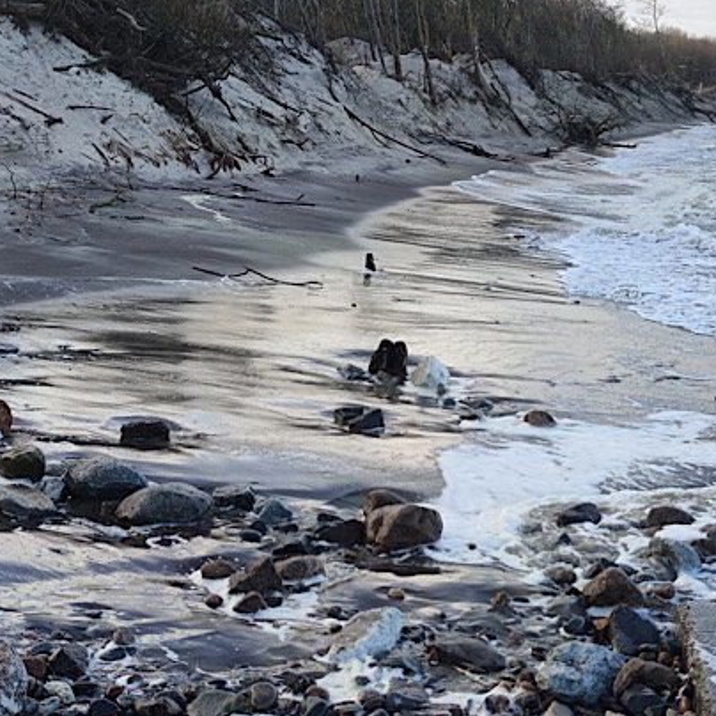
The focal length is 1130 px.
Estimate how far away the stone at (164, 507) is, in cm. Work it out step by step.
Endpoints: (116, 509), (213, 509)
Actual size ≈ 37.0 cm
Size in the image = 213 − 116 = 97 px
Distance from the camera = focal length × actual size / size in the image = 1130 × 37.0 / 97 = 431.0 cm
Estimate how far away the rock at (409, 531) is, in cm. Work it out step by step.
Endpoints: (365, 533), (442, 521)
Actual size ≈ 29.9 cm
Size in the image = √((442 − 365)² + (533 − 521)²) = 78 px
Distance from the camera = focal length × actual size / size in the image = 1130 × 29.9 / 78 = 433.2 cm
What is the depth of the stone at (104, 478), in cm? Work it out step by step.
Endpoints: (62, 480), (146, 480)
Actual size ≈ 33.0 cm
Size in the image = 146 − 62 = 84 px
Distance from the camera = focal length × actual size / size in the image = 1130 × 33.0 / 84 = 443.9 cm
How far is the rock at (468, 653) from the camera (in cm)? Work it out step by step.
Endpoints: (430, 646), (506, 666)
Actual size ≈ 23.3 cm
Size in the image = √((506 − 430)² + (666 − 646)²) = 79 px
Distance from the camera = focal length × actual size / size in the image = 1130 × 23.3 / 79 = 333.3 cm
